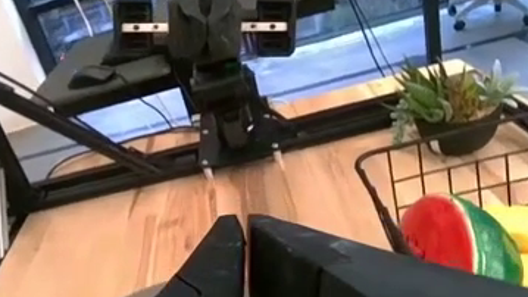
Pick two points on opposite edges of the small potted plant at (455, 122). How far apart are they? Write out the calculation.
Physical span ~ 9.7 cm
Endpoints: (455, 74), (455, 155)
Span in the image = 155 - 74 = 81 px
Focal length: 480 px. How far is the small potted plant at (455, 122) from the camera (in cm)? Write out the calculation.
Depth = focal length * physical span / span in the image = 480 * 9.7 / 81 = 57.5 cm
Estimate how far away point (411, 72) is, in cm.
58.0
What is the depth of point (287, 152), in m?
0.714
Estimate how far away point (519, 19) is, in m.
3.079
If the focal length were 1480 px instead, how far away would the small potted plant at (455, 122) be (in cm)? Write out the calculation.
Depth = focal length * physical span / span in the image = 1480 * 9.7 / 81 = 177.2 cm
